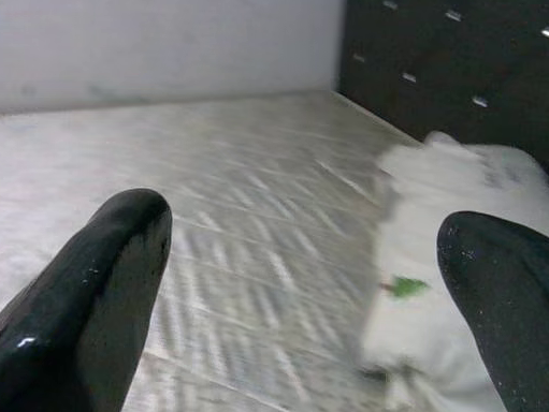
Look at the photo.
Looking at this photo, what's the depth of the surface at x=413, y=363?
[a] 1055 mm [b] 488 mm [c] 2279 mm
[b] 488 mm
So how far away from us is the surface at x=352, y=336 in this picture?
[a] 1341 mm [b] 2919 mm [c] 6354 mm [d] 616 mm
[d] 616 mm
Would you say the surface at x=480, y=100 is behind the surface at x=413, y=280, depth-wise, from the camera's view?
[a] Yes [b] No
[a] Yes
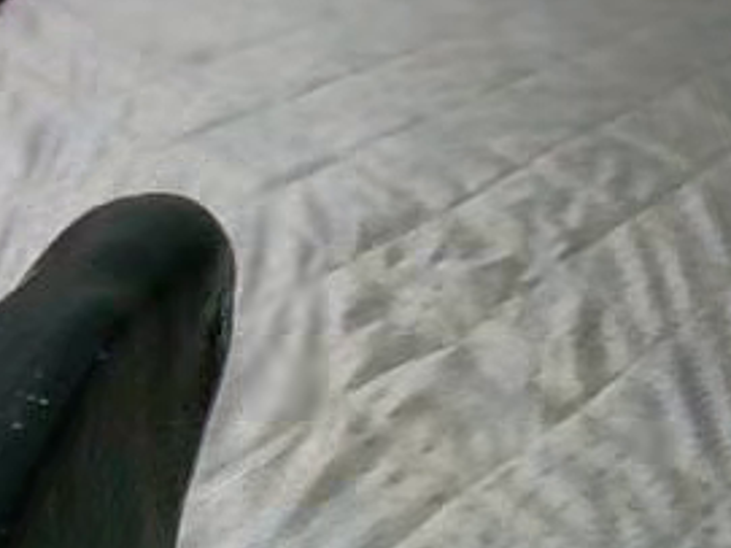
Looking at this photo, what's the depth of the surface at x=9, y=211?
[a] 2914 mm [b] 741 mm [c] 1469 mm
[b] 741 mm
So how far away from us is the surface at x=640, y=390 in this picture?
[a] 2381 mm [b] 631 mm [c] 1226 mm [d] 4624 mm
[b] 631 mm
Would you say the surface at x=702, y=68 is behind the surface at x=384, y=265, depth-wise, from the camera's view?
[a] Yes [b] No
[a] Yes
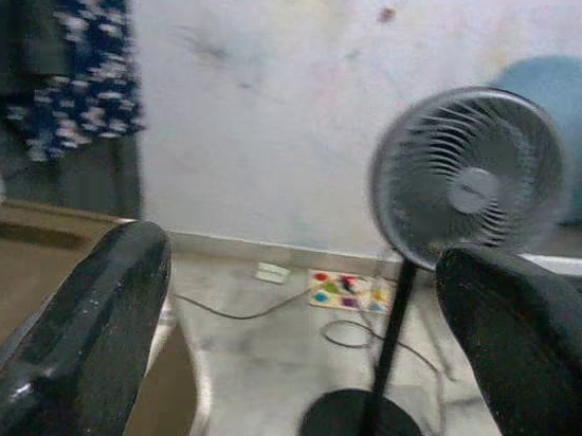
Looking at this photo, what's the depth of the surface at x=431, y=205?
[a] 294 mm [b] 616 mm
[b] 616 mm
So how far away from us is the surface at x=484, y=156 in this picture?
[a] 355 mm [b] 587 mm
[b] 587 mm
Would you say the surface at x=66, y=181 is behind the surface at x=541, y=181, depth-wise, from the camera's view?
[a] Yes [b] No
[a] Yes
